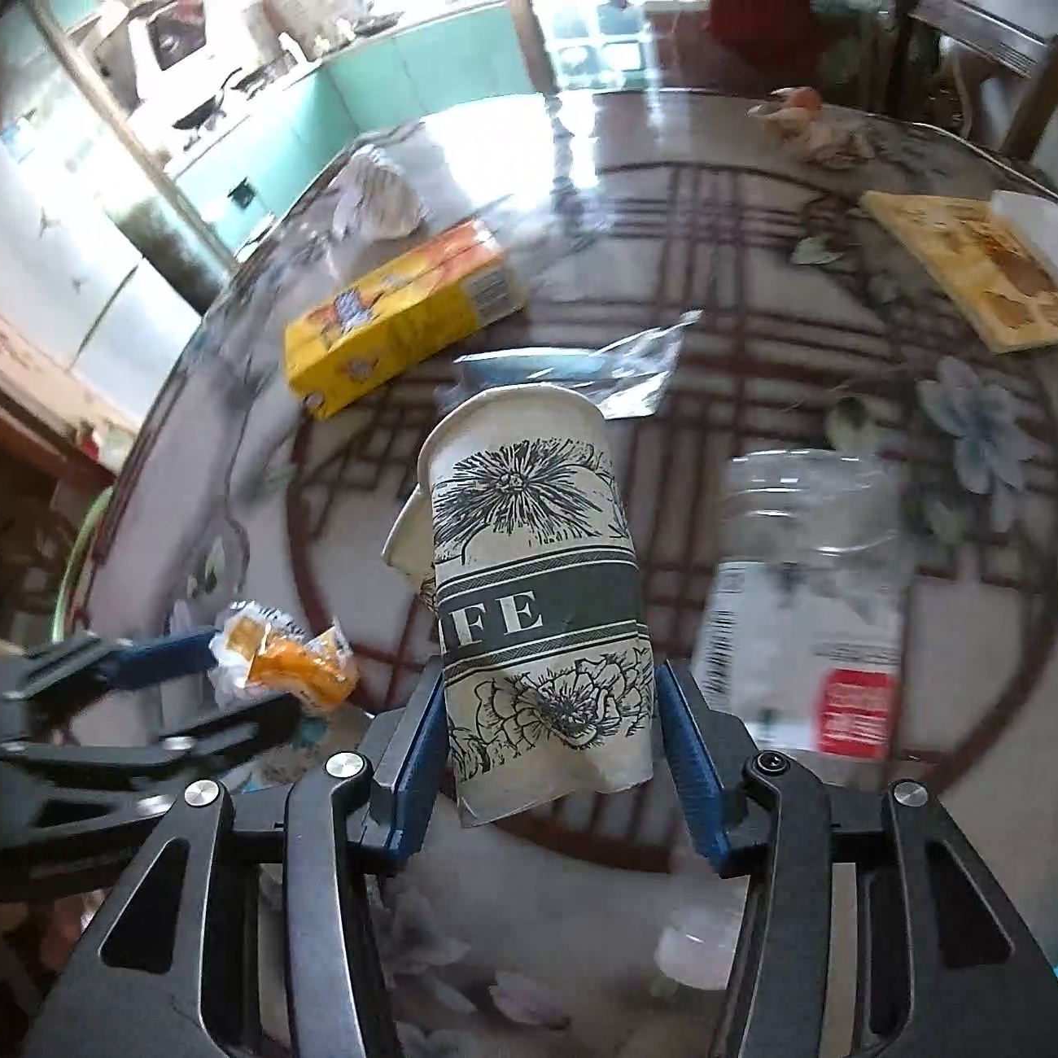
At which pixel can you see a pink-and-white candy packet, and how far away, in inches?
Not visible

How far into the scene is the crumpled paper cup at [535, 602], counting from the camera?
4 inches

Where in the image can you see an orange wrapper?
[295, 652]

